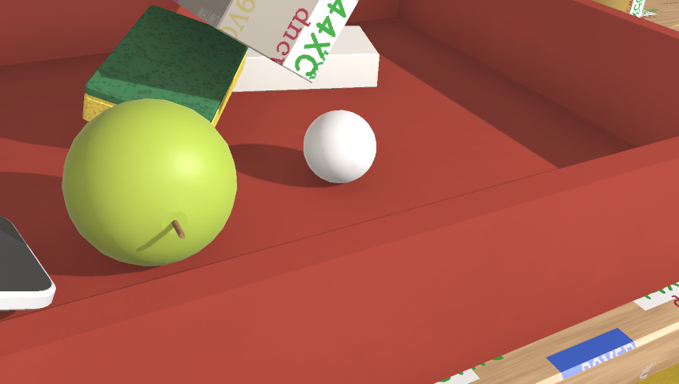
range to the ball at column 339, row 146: 33.9 centimeters
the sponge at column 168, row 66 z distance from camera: 38.2 centimeters
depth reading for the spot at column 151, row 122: 26.1 centimeters
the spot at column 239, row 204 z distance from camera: 34.2 centimeters
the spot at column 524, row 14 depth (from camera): 48.1 centimeters
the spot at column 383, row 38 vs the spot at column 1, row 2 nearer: the spot at column 1, row 2
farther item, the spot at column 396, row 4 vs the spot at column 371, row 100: the spot at column 396, row 4
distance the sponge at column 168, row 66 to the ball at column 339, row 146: 11.9 centimeters
